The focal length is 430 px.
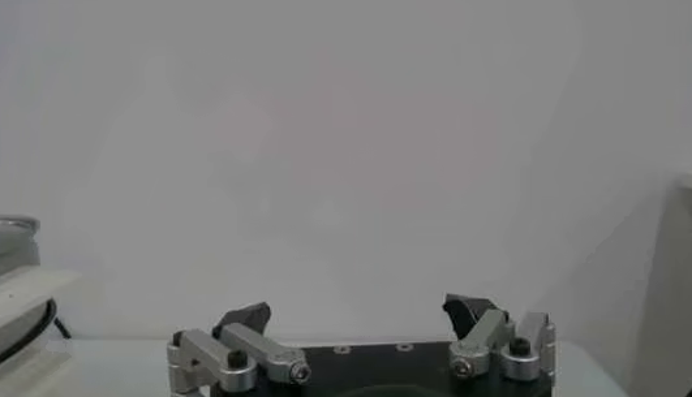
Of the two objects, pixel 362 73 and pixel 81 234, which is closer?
pixel 362 73

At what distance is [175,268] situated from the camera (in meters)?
0.612

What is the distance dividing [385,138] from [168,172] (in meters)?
0.301

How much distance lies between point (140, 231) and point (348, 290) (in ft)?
1.018

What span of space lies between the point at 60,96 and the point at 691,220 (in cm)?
85.6

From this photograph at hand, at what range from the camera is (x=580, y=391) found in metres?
0.472

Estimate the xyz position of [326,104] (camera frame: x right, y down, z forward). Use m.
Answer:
(-0.026, -0.122, 0.561)

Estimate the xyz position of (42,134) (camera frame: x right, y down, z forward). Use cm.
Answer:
(-42.9, -9.0, 59.2)

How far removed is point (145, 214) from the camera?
0.602 m

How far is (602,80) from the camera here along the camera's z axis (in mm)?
539

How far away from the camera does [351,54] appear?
1.799 ft

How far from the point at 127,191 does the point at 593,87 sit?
0.634m

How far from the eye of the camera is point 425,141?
22.17 inches

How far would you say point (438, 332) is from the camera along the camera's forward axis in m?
0.608

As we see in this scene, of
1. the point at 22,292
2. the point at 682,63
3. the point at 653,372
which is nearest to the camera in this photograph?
the point at 22,292

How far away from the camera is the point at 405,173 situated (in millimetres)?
572

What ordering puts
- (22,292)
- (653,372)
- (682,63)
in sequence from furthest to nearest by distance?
(653,372) → (682,63) → (22,292)

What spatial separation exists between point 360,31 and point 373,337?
417 millimetres

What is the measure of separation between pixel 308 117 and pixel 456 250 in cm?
26.8

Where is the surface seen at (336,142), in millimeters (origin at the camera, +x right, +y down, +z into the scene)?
(-12, -74, 569)

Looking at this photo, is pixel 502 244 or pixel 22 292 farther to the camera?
pixel 502 244

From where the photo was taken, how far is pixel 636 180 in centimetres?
56.0
